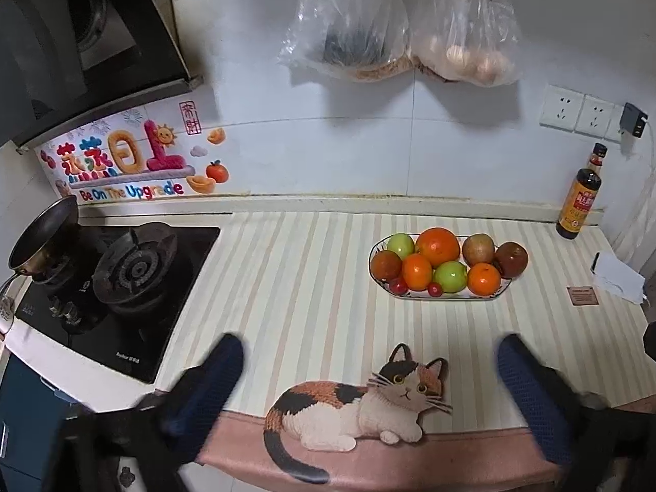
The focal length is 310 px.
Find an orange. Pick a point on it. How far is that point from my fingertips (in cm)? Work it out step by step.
Where the fingertips would meet: at (367, 325), depth ≈ 13.1 cm
Orange: at (436, 244), depth ≈ 53.0 cm
Forward = object depth - fingertip depth = 53.0 - 13.1 = 39.9 cm
Right of the fingertips ≈ 11.8 cm
Down from the fingertips ≈ -3.4 cm
Straight-line distance = √(forward² + right² + down²) = √(39.9² + 11.8² + (-3.4)²) = 41.7 cm
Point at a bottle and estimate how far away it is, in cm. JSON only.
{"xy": [583, 191], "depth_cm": 54.3}
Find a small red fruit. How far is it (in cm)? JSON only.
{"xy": [399, 288], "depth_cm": 50.4}
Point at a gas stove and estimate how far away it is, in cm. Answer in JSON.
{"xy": [113, 297], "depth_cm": 48.3}
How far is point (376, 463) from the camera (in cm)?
34.1
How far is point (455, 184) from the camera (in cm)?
64.3
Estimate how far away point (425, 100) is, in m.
0.513
